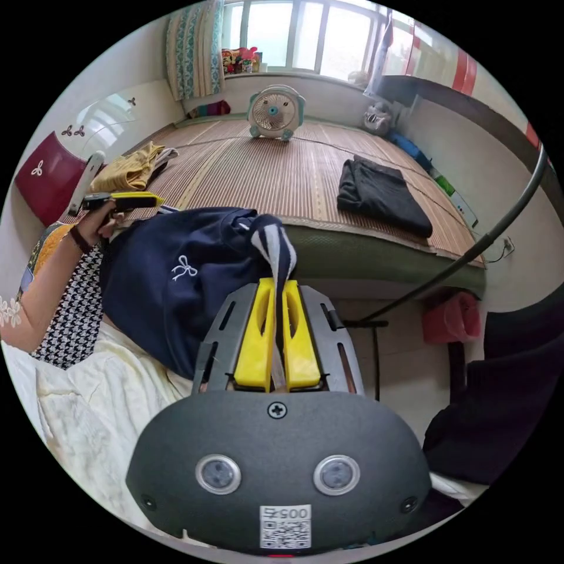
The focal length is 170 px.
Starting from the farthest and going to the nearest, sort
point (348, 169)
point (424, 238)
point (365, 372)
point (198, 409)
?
point (365, 372)
point (348, 169)
point (424, 238)
point (198, 409)

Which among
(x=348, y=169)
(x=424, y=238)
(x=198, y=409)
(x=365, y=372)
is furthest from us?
(x=365, y=372)

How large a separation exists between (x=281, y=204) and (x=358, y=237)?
242 millimetres

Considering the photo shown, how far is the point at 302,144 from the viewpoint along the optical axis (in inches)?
27.37

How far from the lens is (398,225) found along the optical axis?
43.7cm

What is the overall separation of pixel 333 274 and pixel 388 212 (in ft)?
0.864

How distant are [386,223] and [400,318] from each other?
745 millimetres

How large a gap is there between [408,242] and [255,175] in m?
0.577

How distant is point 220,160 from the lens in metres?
0.561

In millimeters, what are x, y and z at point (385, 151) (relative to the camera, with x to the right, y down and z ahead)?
(751, -984, 835)

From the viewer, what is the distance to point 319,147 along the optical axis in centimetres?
69.4

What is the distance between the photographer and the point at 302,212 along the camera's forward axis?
443 mm

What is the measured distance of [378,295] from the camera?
2.845ft

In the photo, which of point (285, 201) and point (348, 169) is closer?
point (285, 201)

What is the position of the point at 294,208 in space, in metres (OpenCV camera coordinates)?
(0.030, -0.225, 0.452)

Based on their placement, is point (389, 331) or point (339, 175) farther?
point (389, 331)

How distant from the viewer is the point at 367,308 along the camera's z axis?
90.3 cm

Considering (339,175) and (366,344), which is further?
(366,344)

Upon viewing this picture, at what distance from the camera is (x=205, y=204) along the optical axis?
440 millimetres

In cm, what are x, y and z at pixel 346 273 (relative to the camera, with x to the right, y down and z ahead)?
(19.7, -3.7, 48.9)

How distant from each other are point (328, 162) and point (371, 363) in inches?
40.71

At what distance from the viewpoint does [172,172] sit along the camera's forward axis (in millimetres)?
526

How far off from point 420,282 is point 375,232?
11.41 inches
